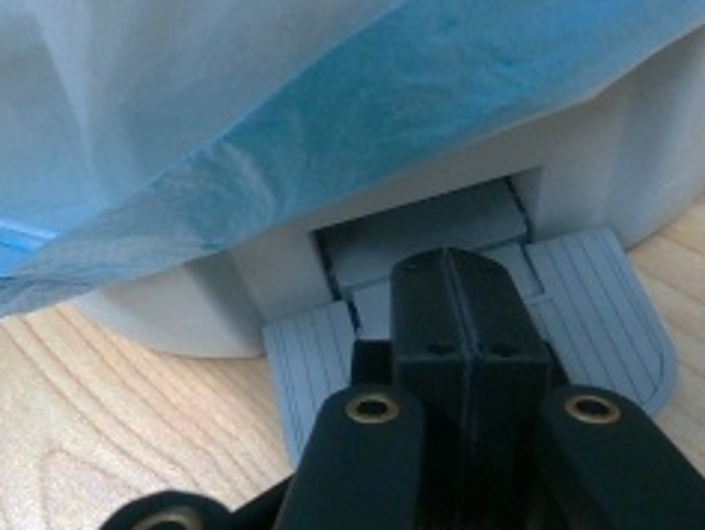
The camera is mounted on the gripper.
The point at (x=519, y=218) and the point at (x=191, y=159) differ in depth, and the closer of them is the point at (x=191, y=159).
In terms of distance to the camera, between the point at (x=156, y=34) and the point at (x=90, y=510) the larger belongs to the point at (x=90, y=510).
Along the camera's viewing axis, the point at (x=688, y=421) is 4.3 inches out.
